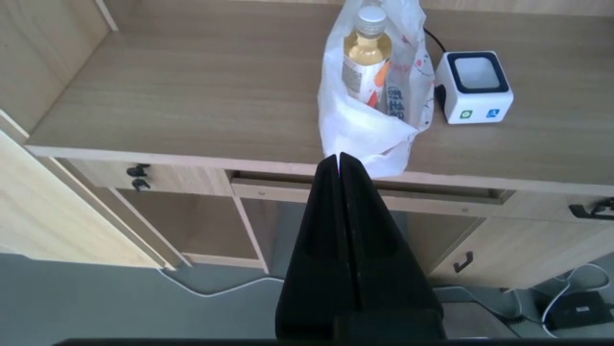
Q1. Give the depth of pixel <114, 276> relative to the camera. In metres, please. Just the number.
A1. 1.150

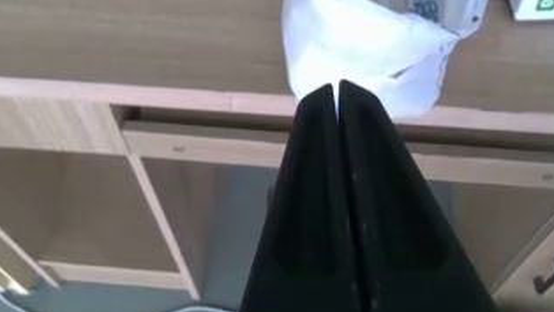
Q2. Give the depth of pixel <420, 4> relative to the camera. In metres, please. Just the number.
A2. 0.537

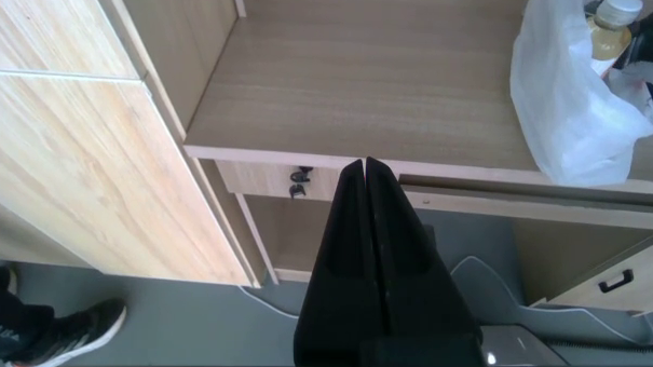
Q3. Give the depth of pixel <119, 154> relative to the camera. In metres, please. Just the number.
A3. 0.561

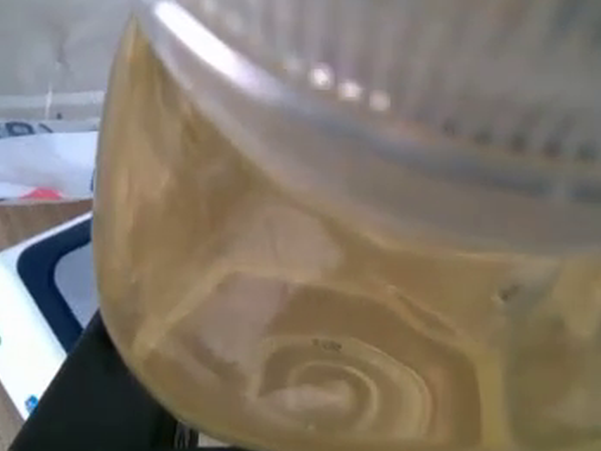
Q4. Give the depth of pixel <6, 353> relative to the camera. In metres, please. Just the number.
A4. 0.274

